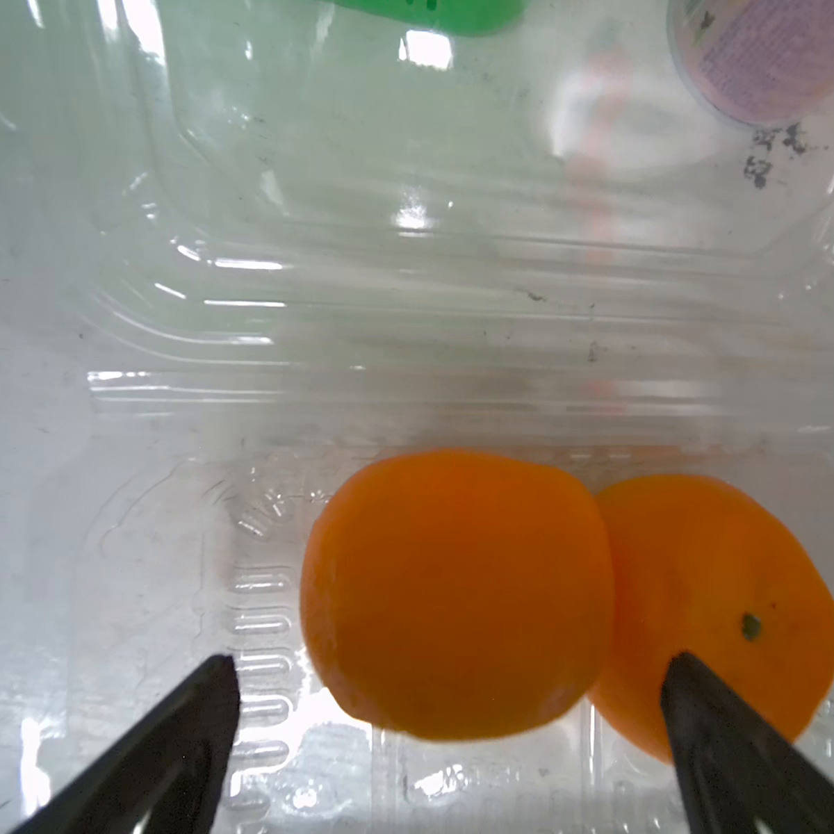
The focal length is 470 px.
remaining TCP advance to the orange located at x=721, y=589?
=> 25 mm
Do we move right or left to line up with the orange located at x=721, y=589?
=> right
